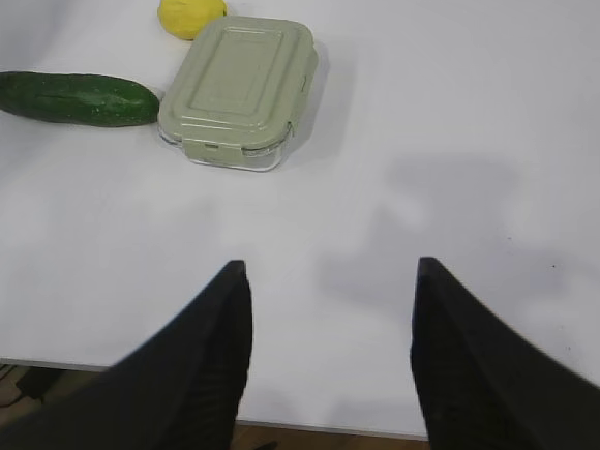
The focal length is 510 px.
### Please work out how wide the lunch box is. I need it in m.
0.111 m.

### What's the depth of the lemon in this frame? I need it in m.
0.496 m.

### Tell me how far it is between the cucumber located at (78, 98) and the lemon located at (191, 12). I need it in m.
0.138 m.

